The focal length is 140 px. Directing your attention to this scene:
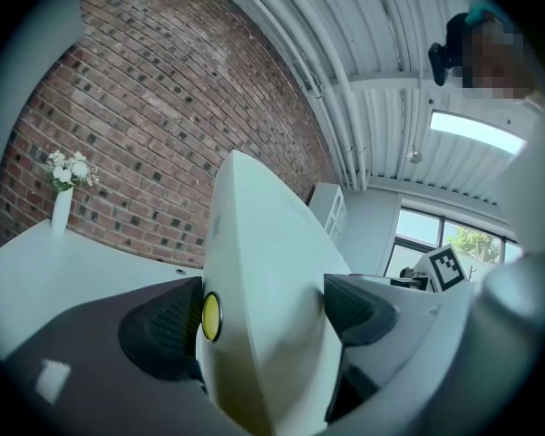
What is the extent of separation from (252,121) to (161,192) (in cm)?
71.8

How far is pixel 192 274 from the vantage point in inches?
26.63

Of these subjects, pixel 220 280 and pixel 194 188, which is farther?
pixel 194 188

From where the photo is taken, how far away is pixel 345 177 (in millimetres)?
2176

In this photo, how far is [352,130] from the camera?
1357 millimetres

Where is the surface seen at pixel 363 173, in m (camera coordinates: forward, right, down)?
(1.822, 1.391, -0.671)

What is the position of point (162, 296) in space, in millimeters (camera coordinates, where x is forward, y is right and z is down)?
(47, -49, 36)

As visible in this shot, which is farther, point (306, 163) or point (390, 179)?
point (390, 179)

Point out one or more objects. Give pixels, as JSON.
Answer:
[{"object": "board", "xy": [257, 282]}]

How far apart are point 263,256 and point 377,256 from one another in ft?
8.513

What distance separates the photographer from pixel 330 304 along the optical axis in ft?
0.254

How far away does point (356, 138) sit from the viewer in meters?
1.324

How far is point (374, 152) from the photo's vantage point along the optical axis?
5.826ft

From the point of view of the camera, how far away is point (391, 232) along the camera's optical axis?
189.4 centimetres

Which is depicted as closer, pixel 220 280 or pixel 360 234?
pixel 220 280

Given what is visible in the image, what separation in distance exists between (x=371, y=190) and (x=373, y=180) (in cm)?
19.8

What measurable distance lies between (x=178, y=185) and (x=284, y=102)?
1067 millimetres

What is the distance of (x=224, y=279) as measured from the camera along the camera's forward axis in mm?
66
